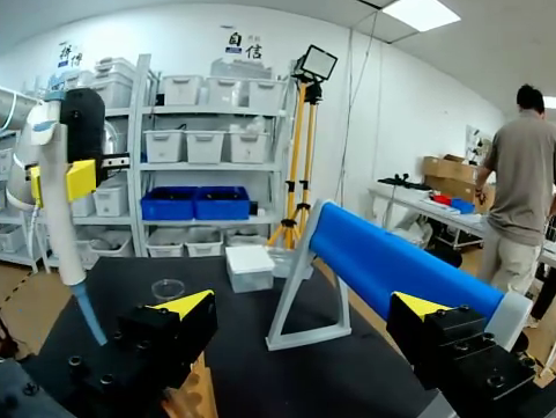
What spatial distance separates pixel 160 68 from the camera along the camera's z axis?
1863 millimetres

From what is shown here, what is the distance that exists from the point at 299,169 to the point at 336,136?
0.57 m

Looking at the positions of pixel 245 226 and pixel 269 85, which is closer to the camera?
pixel 269 85

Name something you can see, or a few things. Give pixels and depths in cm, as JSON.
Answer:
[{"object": "blue-barred stand", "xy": [392, 257], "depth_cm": 19.2}]

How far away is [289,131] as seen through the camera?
1.77 m

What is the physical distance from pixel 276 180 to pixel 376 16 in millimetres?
2054

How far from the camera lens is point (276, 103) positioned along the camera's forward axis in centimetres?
174.2

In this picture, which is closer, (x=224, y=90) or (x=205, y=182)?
(x=224, y=90)

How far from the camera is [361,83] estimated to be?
2425mm

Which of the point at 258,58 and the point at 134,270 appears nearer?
the point at 134,270

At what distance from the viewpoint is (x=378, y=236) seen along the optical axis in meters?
0.22

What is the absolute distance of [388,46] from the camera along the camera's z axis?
2.38 meters

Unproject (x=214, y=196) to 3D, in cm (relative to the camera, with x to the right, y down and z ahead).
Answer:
(-56.3, -11.2, 210.6)

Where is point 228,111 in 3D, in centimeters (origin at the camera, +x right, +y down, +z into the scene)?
(-37.6, -70.7, 166.8)

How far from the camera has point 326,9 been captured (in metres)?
1.87

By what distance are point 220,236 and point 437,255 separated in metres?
1.72

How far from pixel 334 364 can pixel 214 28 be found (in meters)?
2.66

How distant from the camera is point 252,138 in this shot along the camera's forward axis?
1.69 metres
